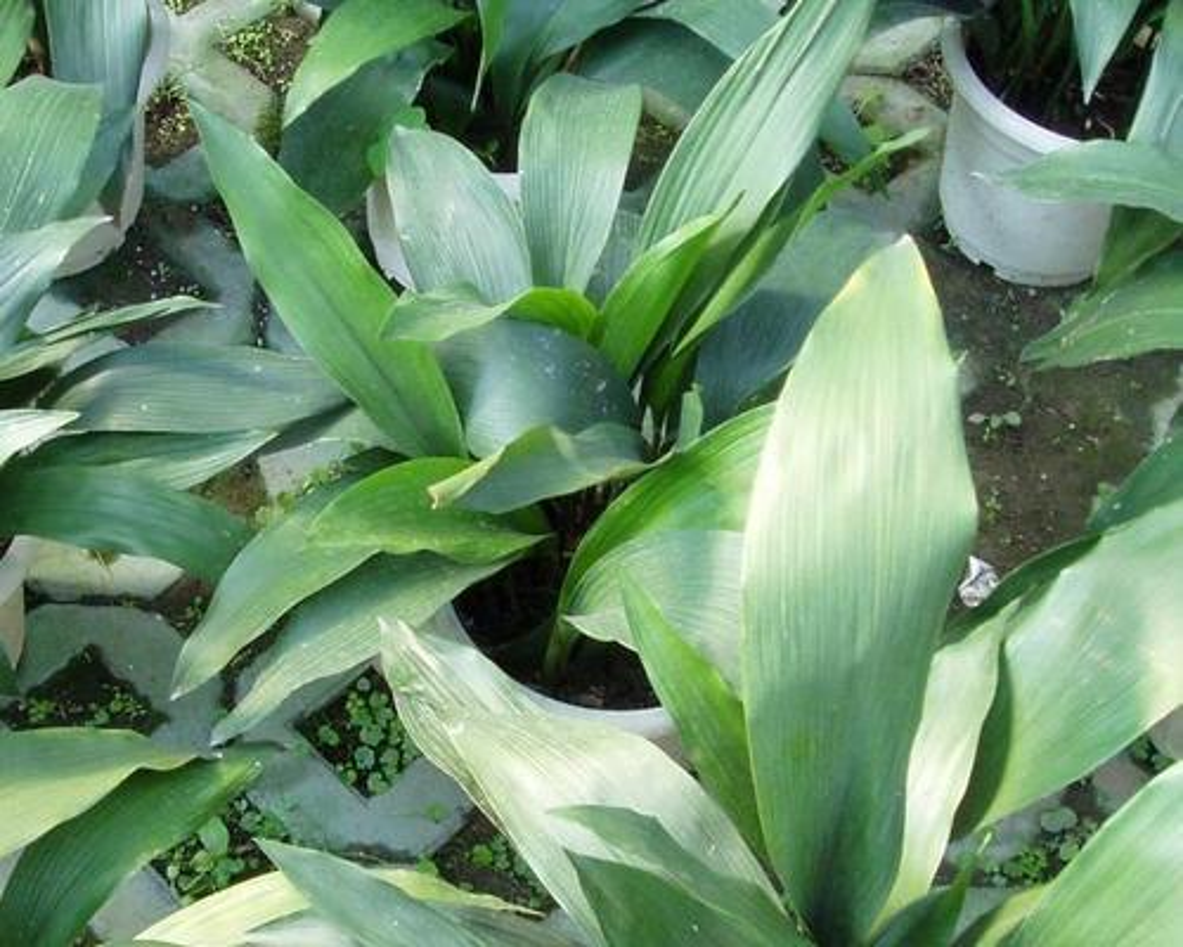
- what is distance of the broad dark green leaf located at (330, 294) to the camera
Report lengths in cm. Return JSON.
- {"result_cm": 191}
- For the gray stone slab located at (341, 803) and the green leaf located at (852, 585), whose distance to the camera is larger? Return JSON.
- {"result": "gray stone slab"}
- Depth to the white plastic pot located at (1004, 207), please. Report lengths in cm. Return JSON.
- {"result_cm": 240}
- Check: the spot at (895, 514) nearer than 80 centimetres to camera? Return JSON.
- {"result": false}
- Depth estimate for the spot at (436, 382), please. Report lengths in cm. Return JSON.
- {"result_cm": 189}
- How far is the green leaf located at (852, 585) located from the gray stone slab located at (341, 803)? Report lengths in cm. Return JSON.
- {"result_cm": 66}
- How far into the scene is the spot at (294, 36), counting from the camera? Report lengths in cm. Return JSON.
- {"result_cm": 261}
